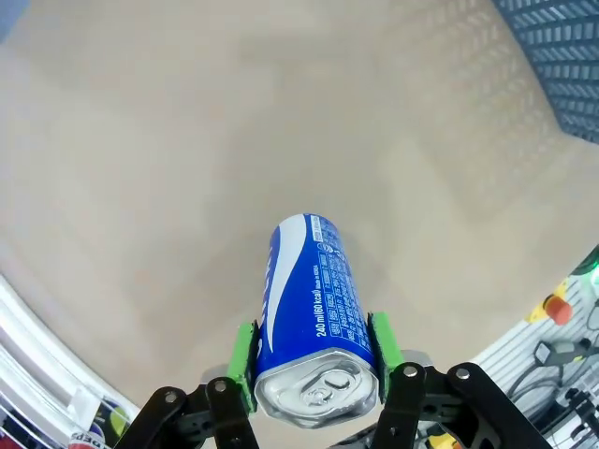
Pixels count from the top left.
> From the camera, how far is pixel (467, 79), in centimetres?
Approx. 24.2 centimetres.
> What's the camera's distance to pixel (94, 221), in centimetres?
Approx. 26.3 centimetres.
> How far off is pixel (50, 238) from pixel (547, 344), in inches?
Approx. 31.2 inches.
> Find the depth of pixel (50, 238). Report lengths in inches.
Approx. 10.4 inches.
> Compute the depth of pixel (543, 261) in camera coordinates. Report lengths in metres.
Approx. 0.307 metres.
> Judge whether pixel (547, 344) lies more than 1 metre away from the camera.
No.
